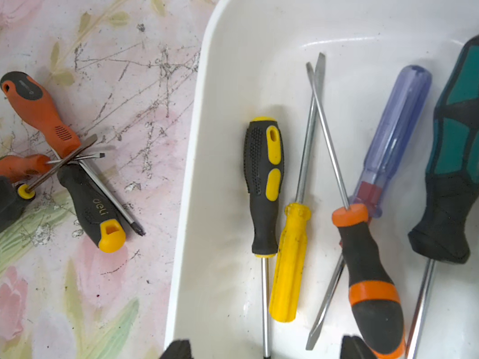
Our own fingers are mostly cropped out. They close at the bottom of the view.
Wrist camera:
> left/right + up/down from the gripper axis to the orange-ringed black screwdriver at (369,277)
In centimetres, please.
5.6 cm right, 2.7 cm down.
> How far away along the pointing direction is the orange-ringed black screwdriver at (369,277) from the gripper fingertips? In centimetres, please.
About 6.1 cm.
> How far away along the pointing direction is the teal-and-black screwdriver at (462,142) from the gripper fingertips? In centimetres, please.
About 7.9 cm.
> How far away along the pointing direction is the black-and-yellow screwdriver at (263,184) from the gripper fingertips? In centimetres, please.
About 10.9 cm.
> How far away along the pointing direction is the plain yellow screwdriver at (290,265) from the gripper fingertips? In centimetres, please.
About 8.5 cm.
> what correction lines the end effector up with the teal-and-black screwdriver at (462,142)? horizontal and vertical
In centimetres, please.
9.6 cm right, 3.8 cm up.
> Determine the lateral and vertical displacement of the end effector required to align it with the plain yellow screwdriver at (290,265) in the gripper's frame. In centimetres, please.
1.6 cm right, 4.0 cm down.
